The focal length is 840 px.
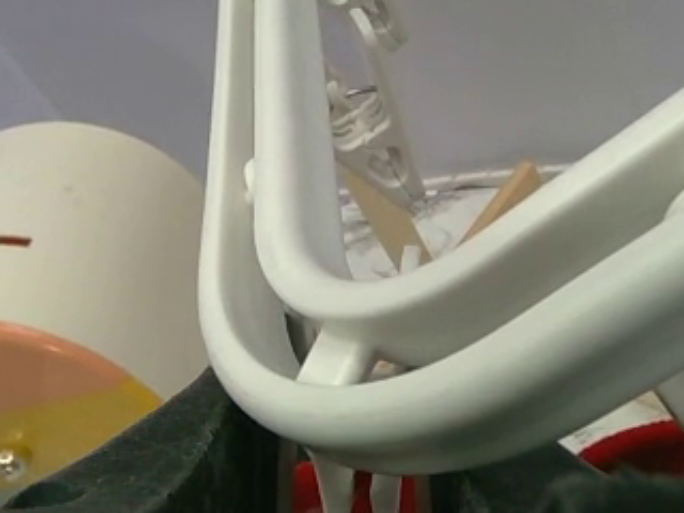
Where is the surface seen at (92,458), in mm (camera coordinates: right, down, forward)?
(-25, 20, 87)

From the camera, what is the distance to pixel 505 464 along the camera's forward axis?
82 millimetres

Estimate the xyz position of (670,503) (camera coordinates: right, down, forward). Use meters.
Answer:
(0.013, 0.010, 0.032)

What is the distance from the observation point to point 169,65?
71.5cm

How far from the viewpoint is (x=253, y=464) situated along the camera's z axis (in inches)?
4.01

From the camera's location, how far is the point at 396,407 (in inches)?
3.35

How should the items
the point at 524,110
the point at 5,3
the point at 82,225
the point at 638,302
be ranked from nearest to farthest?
the point at 638,302
the point at 82,225
the point at 524,110
the point at 5,3

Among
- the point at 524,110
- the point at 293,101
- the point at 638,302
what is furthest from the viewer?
the point at 524,110

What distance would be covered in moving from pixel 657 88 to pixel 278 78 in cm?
51.7

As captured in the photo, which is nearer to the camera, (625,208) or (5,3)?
(625,208)

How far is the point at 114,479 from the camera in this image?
0.08 metres

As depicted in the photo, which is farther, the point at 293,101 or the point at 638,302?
the point at 293,101

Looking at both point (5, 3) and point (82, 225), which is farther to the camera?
point (5, 3)

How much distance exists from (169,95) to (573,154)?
0.35 metres

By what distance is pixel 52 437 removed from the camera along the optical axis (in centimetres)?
51.1

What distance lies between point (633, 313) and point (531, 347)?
0.033 feet

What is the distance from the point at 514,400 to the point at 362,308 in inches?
0.73

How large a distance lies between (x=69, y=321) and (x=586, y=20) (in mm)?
381

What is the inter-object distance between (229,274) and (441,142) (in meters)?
0.60

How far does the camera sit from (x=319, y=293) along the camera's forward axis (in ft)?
0.31

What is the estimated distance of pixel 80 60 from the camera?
739mm

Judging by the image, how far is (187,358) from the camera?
510 millimetres

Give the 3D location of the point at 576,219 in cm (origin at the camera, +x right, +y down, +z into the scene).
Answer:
(2.3, -0.4, 8.1)
